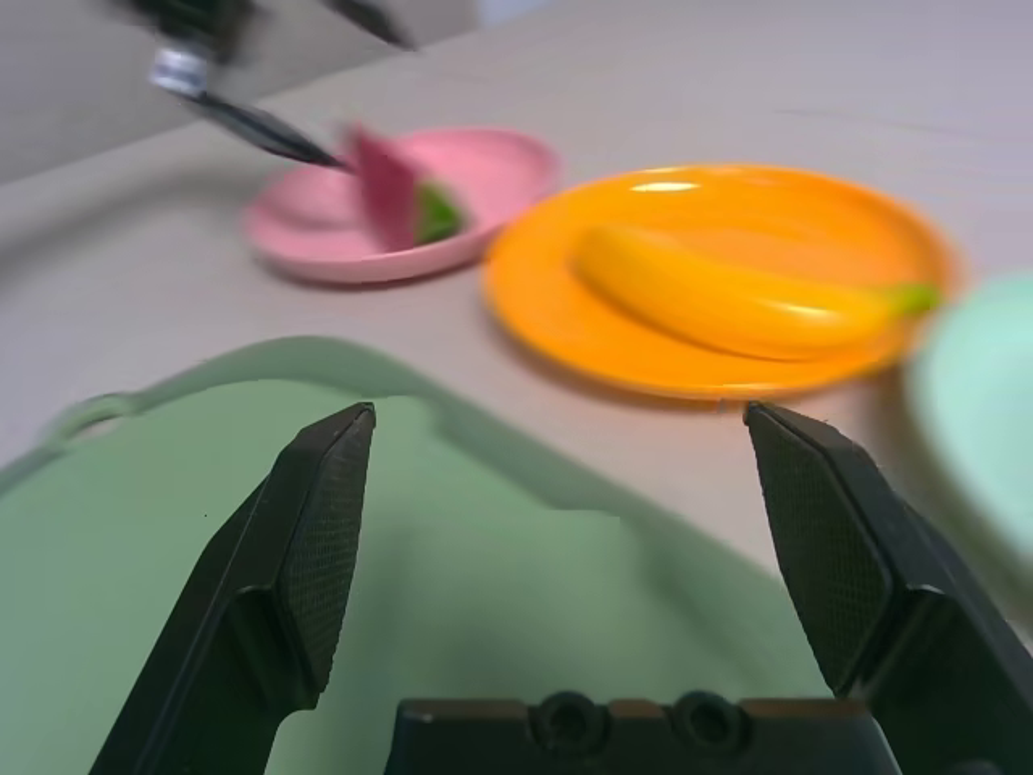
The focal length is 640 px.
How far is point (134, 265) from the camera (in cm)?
40.4
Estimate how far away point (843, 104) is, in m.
0.467
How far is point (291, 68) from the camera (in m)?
0.752
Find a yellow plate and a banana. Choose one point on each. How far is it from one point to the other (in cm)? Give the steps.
Yellow plate: pixel (804, 225), depth ≈ 33.0 cm
Banana: pixel (712, 302), depth ≈ 26.0 cm
Offset across the image ≈ 8.7 cm
Depth offset = 33.0 − 26.0 = 7.0 cm
Total distance = √(offset across the image² + depth offset²) = √(8.7² + 7.0²) = 11.2 cm
